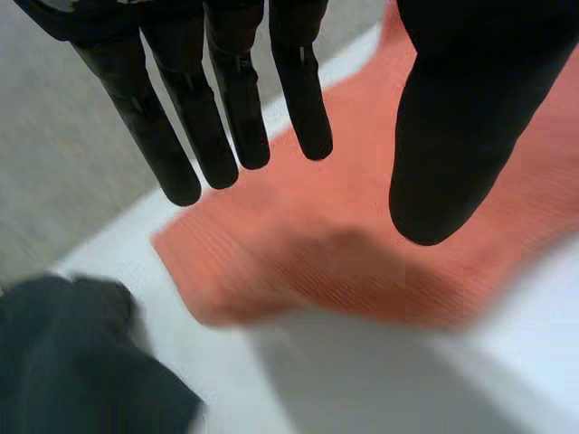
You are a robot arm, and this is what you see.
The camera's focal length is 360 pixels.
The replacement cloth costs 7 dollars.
What's the depth of the spot at pixel (73, 363) in this frame? Tell me briefly.
=> 7 inches from the camera.
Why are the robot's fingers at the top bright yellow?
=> The fingers at the top are black, not bright yellow.
If you measured from the camera, would the surface at (63, 420) or the surface at (227, 409) be closer? Answer in a sentence.
=> That's the surface at (63, 420).
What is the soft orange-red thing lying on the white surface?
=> A piece of cloth, possibly a towel
Which is closer to where the photo was taken from, the surface at (346, 411) or the surface at (189, 405)? Tell me briefly.
=> The surface at (346, 411), I think.
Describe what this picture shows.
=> A black robot hand reaches over an orange-red cloth on a white surface, with a blurry dark object at the lower left and a grey floor behind.
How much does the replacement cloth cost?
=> 7 dollars
Is the surface at (509, 345) out past 9 inches from the camera? Answer yes or no.
=> no
